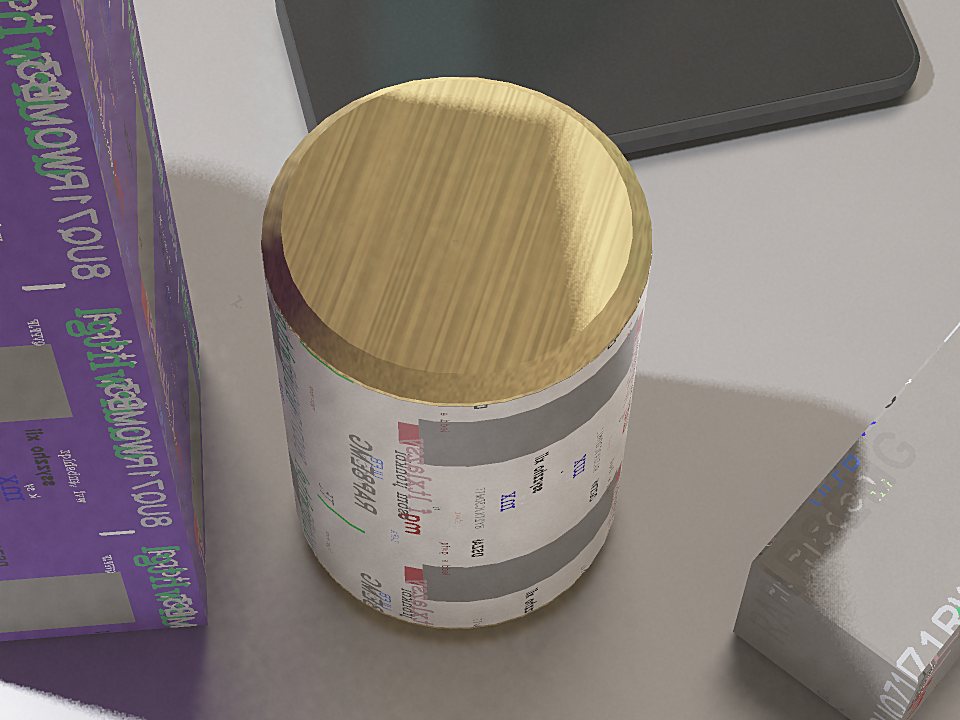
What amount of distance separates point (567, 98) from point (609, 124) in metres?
0.013

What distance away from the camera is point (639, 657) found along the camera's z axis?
492 millimetres

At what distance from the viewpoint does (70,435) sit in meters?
0.414

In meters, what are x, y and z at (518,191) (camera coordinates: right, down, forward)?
(0.007, -0.032, 0.421)

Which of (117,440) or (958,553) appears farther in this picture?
(958,553)

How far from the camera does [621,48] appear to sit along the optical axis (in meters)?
0.567

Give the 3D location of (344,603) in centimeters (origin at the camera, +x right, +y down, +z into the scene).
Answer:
(-3.0, 5.4, 49.7)

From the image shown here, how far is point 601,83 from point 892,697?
0.591ft

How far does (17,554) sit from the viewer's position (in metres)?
0.455

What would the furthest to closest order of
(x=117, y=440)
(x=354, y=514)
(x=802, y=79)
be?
(x=802, y=79), (x=354, y=514), (x=117, y=440)

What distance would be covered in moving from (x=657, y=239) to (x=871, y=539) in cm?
11.3

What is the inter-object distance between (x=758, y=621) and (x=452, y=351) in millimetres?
117

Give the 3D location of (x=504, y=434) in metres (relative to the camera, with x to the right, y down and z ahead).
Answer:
(0.005, 0.014, 0.414)

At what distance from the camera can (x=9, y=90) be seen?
324 millimetres

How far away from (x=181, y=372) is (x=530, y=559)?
0.084 m

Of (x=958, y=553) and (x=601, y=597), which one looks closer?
(x=958, y=553)

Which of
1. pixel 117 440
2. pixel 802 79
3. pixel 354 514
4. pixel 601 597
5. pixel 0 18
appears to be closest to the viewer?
pixel 0 18

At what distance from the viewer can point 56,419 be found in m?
0.408

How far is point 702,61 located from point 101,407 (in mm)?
219

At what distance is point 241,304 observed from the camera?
53.7 cm

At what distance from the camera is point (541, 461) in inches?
16.92

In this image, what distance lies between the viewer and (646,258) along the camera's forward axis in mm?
417
